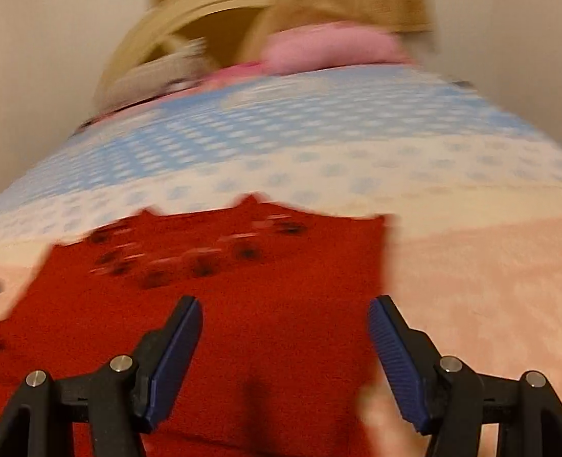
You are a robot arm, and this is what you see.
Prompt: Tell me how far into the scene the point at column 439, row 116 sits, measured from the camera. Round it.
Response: 50 cm

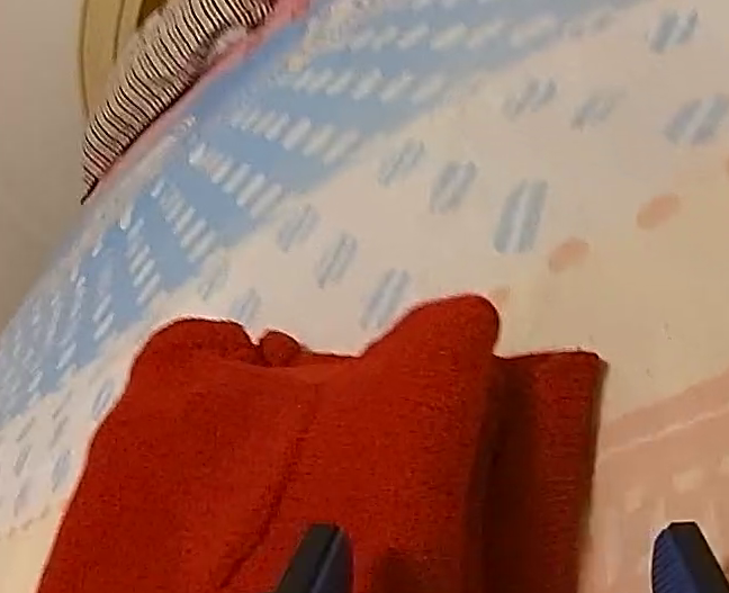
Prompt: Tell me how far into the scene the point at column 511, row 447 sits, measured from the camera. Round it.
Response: 17 cm

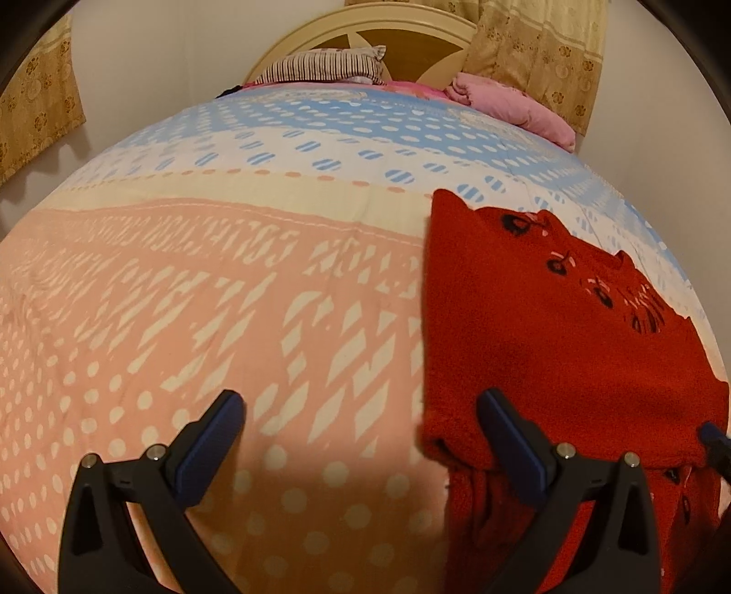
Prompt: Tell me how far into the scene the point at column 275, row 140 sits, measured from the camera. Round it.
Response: 30 cm

